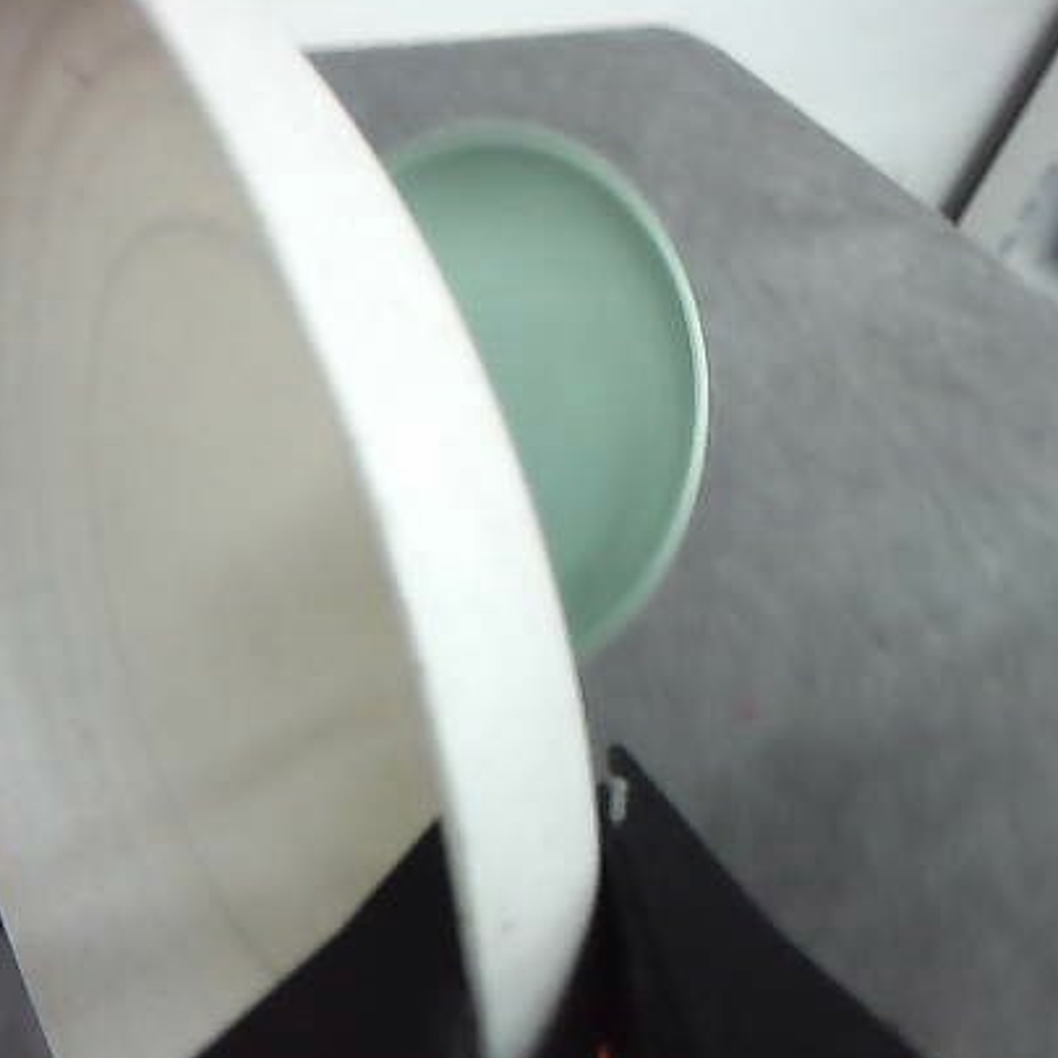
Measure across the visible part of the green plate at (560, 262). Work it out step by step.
Real span ≈ 16.5 cm
Edges: (500, 124), (669, 560)
Apparent span = sqrt((669 - 500)^2 + (560 - 124)^2) = 468 px
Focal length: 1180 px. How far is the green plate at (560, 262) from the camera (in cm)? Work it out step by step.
Distance from the camera = focal length * real span / apparent span = 1180 * 16.5 / 468 = 41.6 cm
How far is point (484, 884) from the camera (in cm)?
8.7
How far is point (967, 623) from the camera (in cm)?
57.8
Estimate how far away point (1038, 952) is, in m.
0.456
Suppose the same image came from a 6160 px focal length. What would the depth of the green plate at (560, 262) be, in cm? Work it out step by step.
Distance from the camera = focal length * real span / apparent span = 6160 * 16.5 / 468 = 217.2 cm
